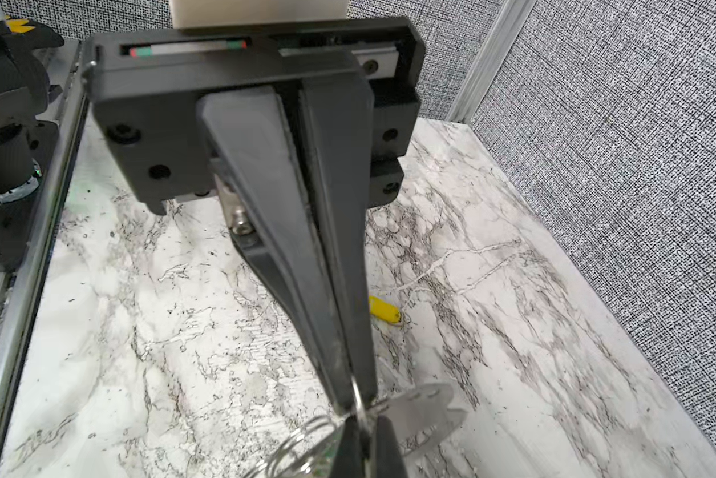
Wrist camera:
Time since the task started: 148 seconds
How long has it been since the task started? It has been 148 seconds since the task started.
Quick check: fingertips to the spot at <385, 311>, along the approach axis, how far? Still 28.4cm.
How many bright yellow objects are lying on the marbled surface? One
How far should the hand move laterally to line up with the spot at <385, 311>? 2.1cm to the right, roughly.
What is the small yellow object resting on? The white marbled surface
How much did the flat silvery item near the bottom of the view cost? Can't tell from the photo
